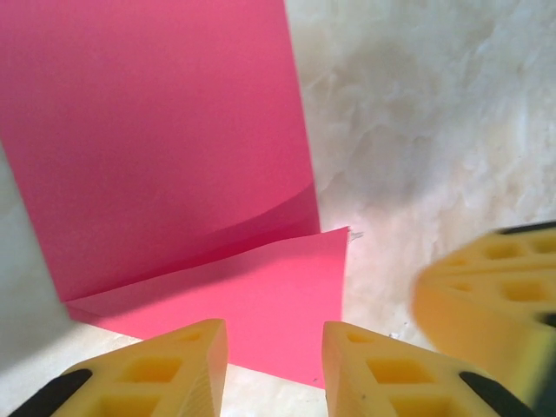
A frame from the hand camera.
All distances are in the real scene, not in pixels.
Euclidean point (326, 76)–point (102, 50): 0.08 m
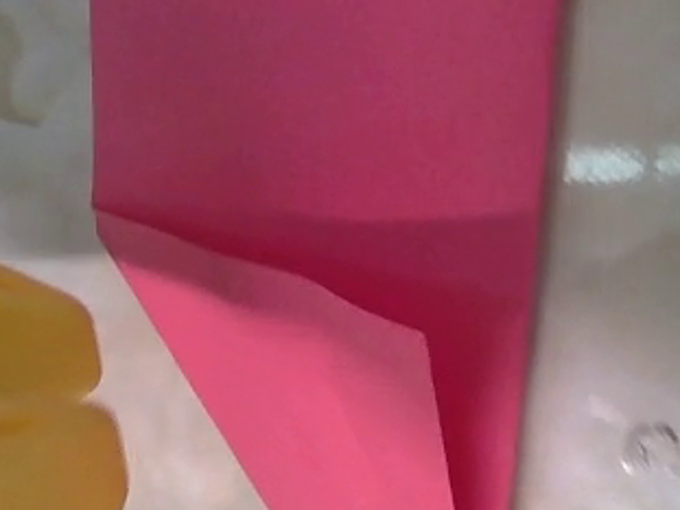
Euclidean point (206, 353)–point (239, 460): 0.02 m
